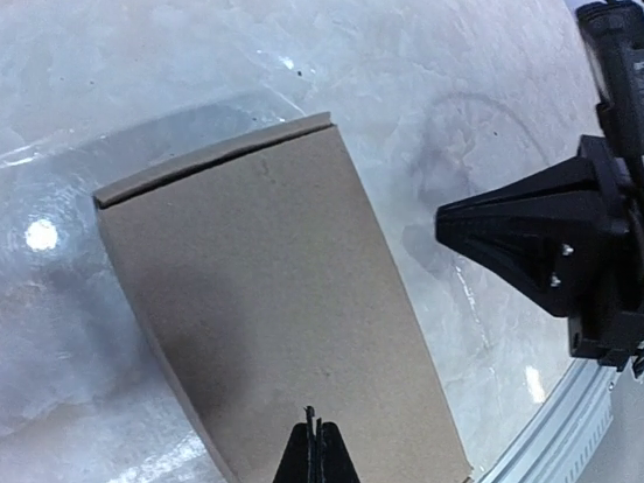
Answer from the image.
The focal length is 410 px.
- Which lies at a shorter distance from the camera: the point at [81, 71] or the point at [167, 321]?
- It looks like the point at [167, 321] is nearer.
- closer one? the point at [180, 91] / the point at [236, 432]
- The point at [236, 432].
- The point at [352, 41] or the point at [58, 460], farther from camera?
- That would be the point at [352, 41].
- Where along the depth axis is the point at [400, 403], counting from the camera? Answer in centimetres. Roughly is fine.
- Its depth is about 15 cm.
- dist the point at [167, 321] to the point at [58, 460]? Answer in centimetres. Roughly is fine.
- About 10 cm, straight-line.
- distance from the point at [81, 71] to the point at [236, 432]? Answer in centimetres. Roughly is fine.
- Close to 16 cm.
